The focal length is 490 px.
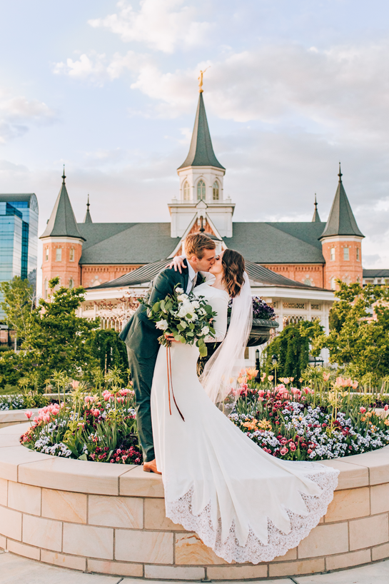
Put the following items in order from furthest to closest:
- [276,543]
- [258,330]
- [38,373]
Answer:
[38,373], [258,330], [276,543]

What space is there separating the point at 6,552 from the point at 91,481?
119 cm

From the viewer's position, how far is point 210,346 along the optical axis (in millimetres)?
4750

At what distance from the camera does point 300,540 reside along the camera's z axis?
3.78 metres

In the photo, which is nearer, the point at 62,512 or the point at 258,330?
the point at 62,512

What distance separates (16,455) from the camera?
15.3 feet

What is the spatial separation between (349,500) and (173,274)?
2285 millimetres

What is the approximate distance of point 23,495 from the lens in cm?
423

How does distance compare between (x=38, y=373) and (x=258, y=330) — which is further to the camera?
(x=38, y=373)

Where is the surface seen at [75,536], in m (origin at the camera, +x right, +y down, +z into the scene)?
(-0.93, 1.91, 3.96)

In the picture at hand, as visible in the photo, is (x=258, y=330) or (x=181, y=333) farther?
(x=258, y=330)

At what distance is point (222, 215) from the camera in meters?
49.7

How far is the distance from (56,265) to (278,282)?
29560 mm

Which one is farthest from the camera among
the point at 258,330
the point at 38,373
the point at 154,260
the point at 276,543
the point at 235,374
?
the point at 154,260

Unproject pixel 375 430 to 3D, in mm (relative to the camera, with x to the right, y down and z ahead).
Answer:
(1884, 1438, 5194)

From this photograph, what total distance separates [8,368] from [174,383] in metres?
7.22

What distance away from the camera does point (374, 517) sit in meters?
4.10

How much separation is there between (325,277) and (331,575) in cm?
4606

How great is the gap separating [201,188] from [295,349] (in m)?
39.3

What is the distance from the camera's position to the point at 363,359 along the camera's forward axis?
447 inches

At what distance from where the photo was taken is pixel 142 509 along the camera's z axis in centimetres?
384

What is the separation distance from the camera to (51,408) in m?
5.51

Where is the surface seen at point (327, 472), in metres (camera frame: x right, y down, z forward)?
(1.04, 1.42, 3.92)
